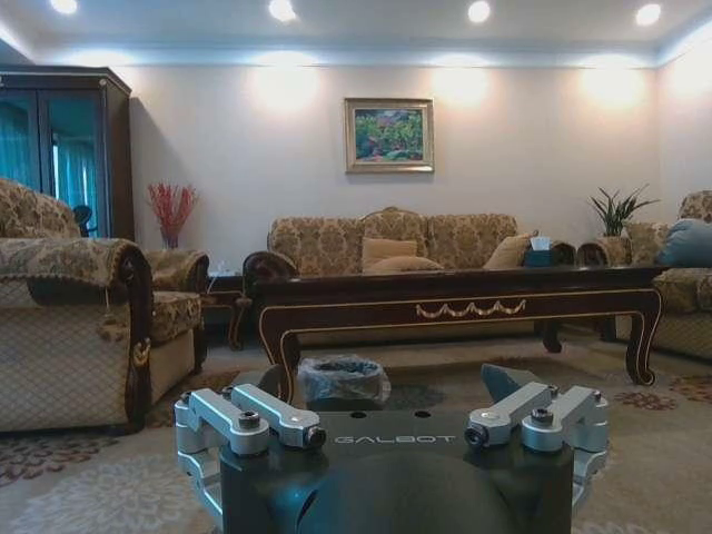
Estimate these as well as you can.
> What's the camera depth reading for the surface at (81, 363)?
~148 centimetres
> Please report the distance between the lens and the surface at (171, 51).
~376 centimetres
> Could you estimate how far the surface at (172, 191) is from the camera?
~375 centimetres
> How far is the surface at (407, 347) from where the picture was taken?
~294 centimetres
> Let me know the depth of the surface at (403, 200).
~400 centimetres
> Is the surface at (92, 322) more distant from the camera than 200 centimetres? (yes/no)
no
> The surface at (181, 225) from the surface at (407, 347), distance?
~215 centimetres
